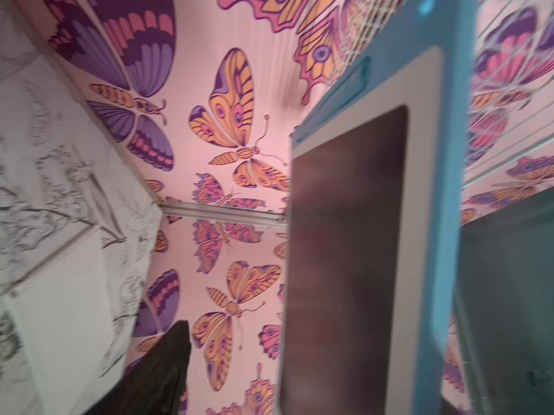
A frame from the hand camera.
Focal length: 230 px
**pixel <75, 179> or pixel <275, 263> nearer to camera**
Pixel <75, 179>

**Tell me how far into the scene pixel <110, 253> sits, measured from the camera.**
Roughly 42.7 centimeters

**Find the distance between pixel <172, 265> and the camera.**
Roughly 65.4 centimeters

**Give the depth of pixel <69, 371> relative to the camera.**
Roughly 35.9 centimeters

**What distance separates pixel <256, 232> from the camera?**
Roughly 73.6 centimeters

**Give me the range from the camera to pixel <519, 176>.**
Roughly 52.3 centimeters

